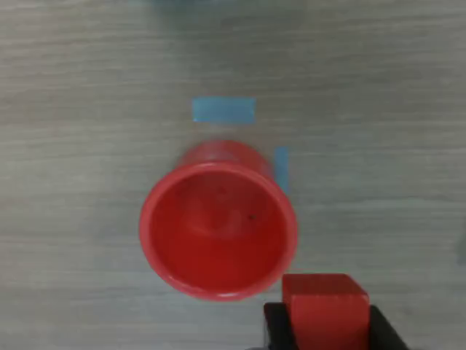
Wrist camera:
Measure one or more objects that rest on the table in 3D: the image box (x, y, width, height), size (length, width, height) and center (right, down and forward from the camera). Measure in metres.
red cup: [140, 141, 157, 159], [0.091, 0.087, 0.077], [-0.007, 0.022, 0.300] m

